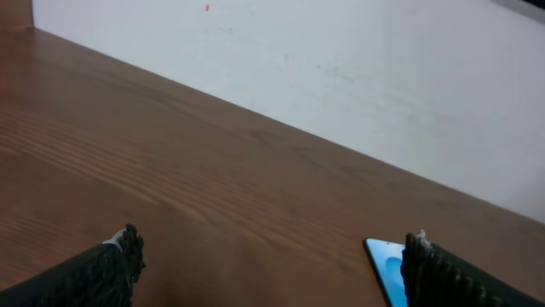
Euclidean distance, fingertips → the phone at (x=385, y=251) in mm? Tell me briefly. Answer: 324 millimetres.
